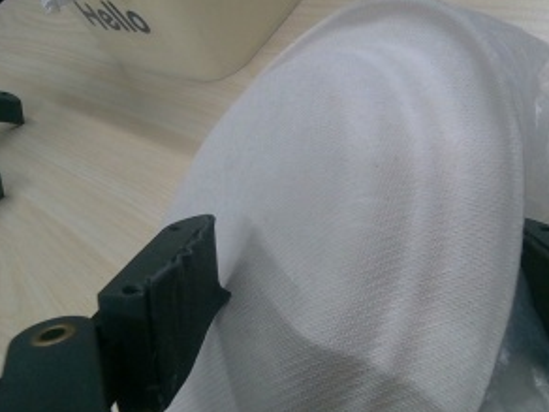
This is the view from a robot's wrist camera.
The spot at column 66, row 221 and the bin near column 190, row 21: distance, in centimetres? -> 13.6
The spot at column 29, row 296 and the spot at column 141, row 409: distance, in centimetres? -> 19.2
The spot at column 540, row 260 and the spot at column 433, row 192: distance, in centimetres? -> 2.4
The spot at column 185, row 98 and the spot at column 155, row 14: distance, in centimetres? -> 5.4
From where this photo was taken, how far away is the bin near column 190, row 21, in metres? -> 0.234
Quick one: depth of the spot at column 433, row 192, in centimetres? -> 7.8
